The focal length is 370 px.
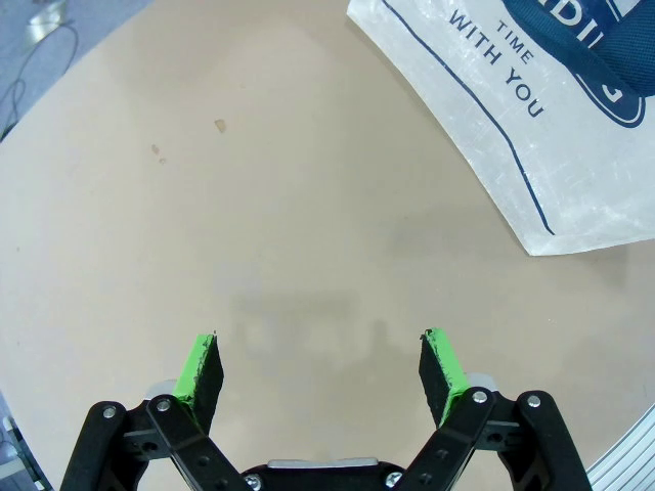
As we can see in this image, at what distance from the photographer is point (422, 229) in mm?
245

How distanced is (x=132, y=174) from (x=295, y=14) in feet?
0.624

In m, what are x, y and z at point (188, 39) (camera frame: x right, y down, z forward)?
(-0.123, -0.188, 0.278)

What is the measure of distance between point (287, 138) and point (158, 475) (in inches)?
11.40

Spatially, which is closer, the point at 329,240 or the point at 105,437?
the point at 105,437

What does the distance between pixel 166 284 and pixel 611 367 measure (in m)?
0.354

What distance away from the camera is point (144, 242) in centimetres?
26.3

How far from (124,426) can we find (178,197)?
0.207m

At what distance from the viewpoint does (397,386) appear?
0.778 ft

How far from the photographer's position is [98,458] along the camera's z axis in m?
0.070

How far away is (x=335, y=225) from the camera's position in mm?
250

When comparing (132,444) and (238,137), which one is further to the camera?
(238,137)

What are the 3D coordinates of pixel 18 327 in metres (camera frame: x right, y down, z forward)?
(-0.308, 0.077, 0.272)

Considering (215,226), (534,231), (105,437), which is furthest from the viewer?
(215,226)

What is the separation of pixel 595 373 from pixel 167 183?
0.365m

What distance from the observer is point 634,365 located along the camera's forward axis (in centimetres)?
22.0

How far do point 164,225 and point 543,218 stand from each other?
0.876 feet

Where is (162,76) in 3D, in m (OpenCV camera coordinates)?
(-0.144, -0.152, 0.276)

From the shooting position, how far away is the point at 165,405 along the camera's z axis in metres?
0.092

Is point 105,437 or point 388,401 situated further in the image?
point 388,401

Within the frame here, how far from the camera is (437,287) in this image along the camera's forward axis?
240mm

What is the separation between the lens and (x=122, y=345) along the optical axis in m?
0.258

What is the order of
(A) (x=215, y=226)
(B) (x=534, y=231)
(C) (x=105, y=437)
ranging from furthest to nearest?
1. (A) (x=215, y=226)
2. (B) (x=534, y=231)
3. (C) (x=105, y=437)
